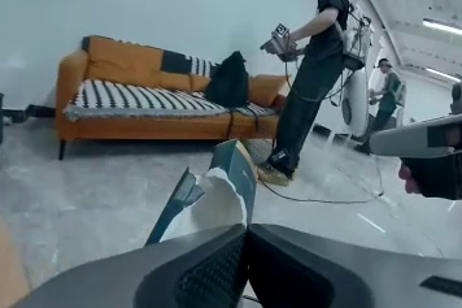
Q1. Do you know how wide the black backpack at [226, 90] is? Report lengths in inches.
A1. 10.6 in.

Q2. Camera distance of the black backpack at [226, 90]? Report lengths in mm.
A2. 1335 mm.

